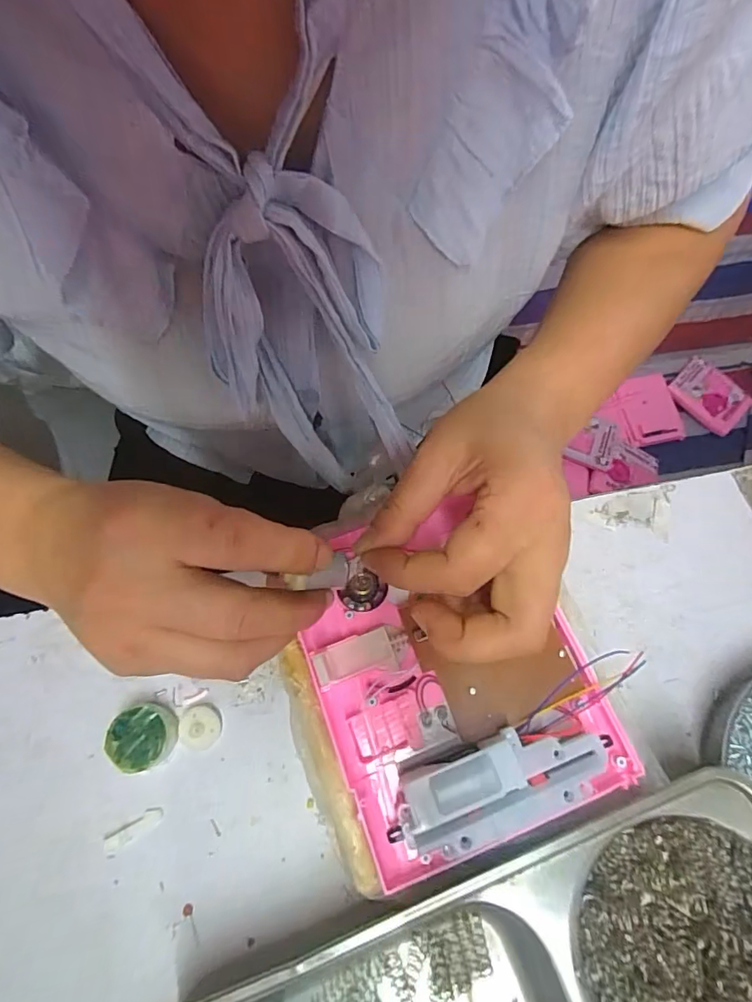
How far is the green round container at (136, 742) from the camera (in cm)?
26.9
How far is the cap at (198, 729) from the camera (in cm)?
27.5
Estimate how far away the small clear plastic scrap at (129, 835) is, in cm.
25.8
